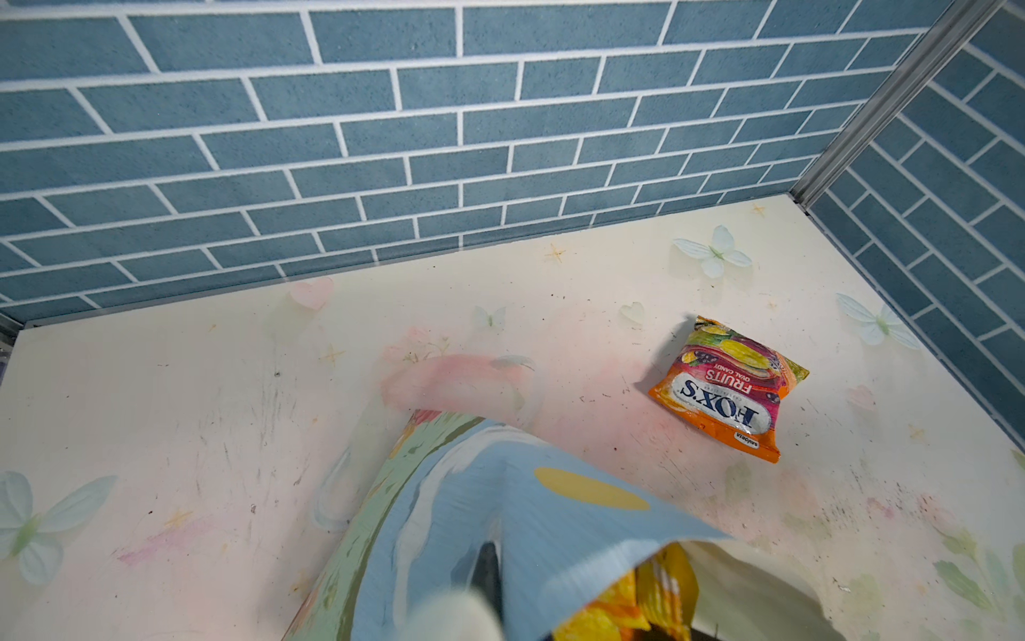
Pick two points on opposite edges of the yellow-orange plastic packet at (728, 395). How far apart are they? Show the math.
Actual size ≈ 12.2 cm
Edges: (709, 434), (756, 342)
Apparent size = √((756 − 709)² + (434 − 342)²) = 103 px
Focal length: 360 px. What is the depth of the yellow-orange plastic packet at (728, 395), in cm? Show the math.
Depth = focal length × actual size / apparent size = 360 × 12.2 / 103 = 42.6 cm
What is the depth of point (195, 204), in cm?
38.4
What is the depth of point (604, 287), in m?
0.51
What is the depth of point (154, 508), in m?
0.34
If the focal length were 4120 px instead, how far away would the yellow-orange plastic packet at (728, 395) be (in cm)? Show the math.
Depth = focal length × actual size / apparent size = 4120 × 12.2 / 103 = 488.0 cm
